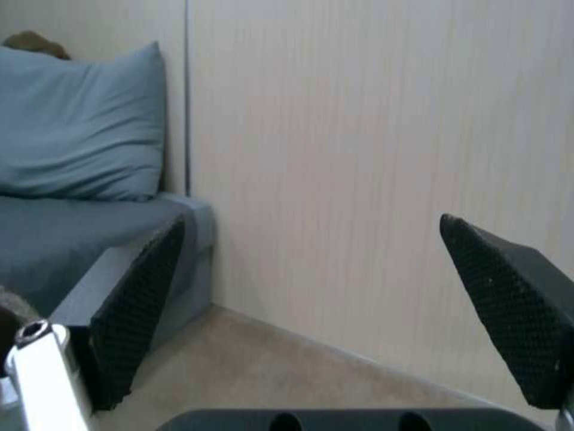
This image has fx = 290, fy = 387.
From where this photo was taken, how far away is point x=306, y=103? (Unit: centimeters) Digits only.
79.6
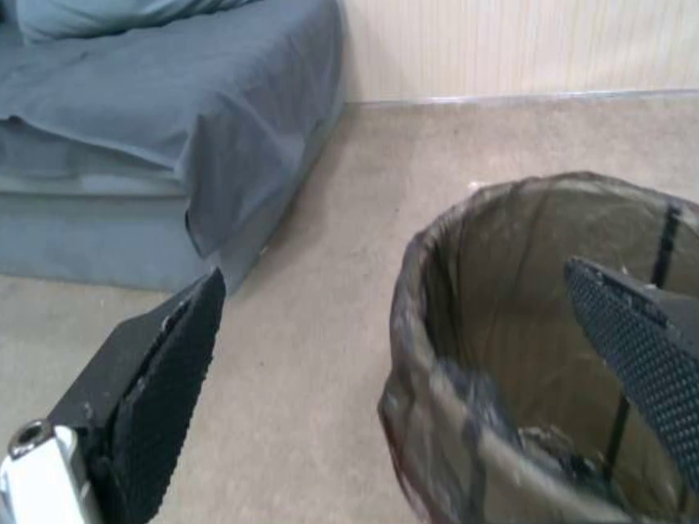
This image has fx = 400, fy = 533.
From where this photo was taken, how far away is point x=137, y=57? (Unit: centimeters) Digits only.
78.3
